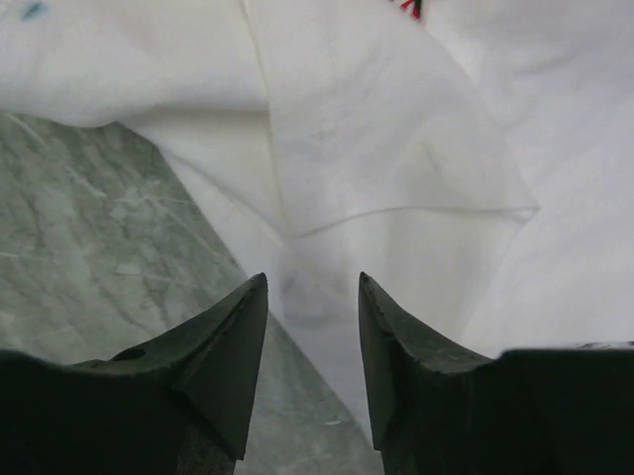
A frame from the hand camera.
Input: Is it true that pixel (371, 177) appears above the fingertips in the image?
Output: yes
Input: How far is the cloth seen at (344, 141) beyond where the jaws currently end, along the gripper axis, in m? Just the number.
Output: 0.049
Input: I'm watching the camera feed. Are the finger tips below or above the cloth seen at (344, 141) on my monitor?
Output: below
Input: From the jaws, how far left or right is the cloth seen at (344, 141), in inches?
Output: 0.5 to the right
